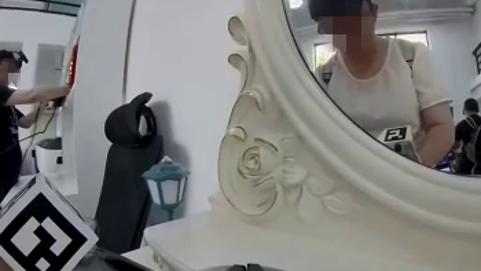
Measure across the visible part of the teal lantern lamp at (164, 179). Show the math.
Actual span ≈ 7.5 cm
Edges: (154, 166), (182, 200)
Apparent span = sqrt((182 - 154)^2 + (200 - 166)^2) = 44 px
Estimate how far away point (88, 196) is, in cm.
83.8
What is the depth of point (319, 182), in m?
0.24
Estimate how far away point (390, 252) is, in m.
0.19
